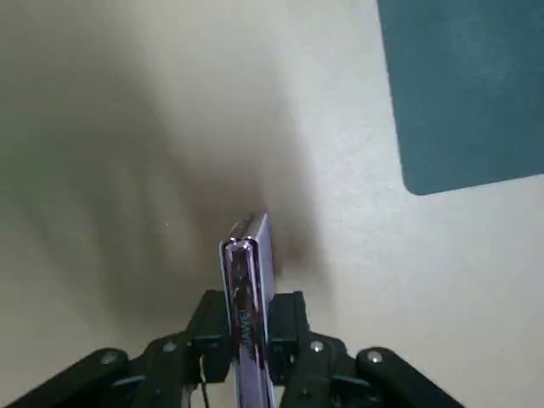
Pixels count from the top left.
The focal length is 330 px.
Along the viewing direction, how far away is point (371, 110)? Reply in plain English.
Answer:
20.1 centimeters or so.
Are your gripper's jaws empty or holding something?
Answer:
Holding something
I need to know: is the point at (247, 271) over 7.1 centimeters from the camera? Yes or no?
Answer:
Yes.
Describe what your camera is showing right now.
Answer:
A black gripper holds a slim, shiny purple object over a pale surface, with part of a dark teal mat or panel at the upper right.
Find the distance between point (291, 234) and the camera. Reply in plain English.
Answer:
21.3 centimeters from the camera.
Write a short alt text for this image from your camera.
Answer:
A black robotic gripper grasping a glossy purple object above a light surface.
